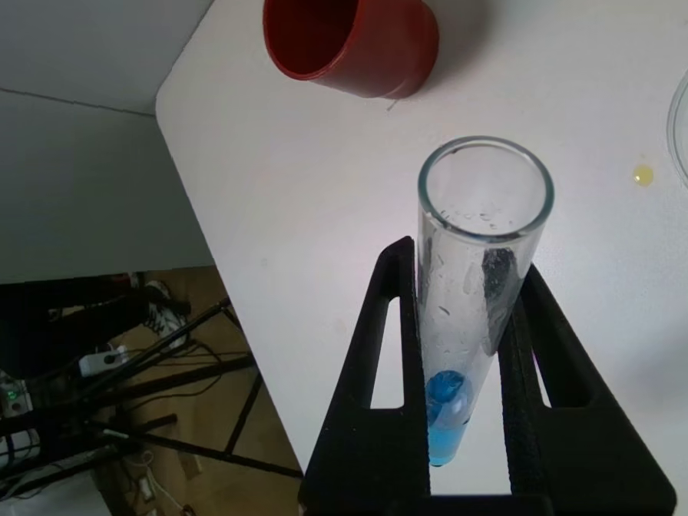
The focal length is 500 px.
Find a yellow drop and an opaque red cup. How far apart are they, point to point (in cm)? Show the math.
Yellow drop: pixel (642, 175), depth ≈ 27.5 cm
Opaque red cup: pixel (349, 41), depth ≈ 27.0 cm
Offset across the image ≈ 17.8 cm
Depth offset = 27.5 − 27.0 = 0.5 cm
Total distance = √(offset across the image² + depth offset²) = √(17.8² + 0.5²) = 17.8 cm
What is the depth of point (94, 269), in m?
0.831
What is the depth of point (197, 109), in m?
0.504
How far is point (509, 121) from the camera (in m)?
0.317
